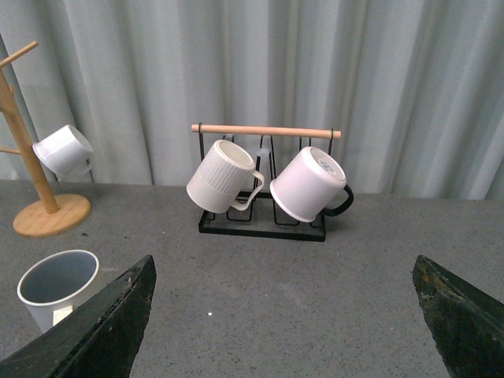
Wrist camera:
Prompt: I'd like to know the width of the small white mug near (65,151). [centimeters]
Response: Just about 7.8 cm.

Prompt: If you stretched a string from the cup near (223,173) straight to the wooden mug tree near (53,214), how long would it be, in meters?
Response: Somewhere around 0.364 m.

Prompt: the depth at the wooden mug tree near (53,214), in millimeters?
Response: I'd estimate 594 mm.

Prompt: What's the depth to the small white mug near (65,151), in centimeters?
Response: About 52.9 cm from the camera.

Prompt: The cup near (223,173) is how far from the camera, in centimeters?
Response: About 47.6 cm from the camera.

